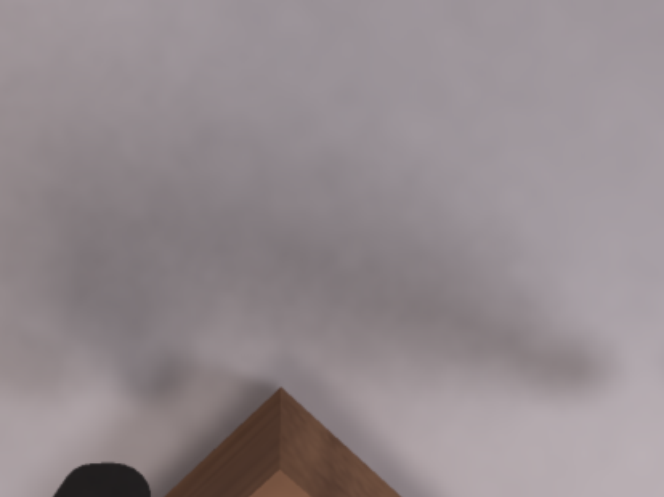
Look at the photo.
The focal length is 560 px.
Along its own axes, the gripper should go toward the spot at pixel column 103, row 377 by 6 cm left and 1 cm up.
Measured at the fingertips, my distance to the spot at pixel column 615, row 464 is 5 cm.
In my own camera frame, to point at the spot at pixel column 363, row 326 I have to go up.
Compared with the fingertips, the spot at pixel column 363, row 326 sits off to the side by 1 cm left.
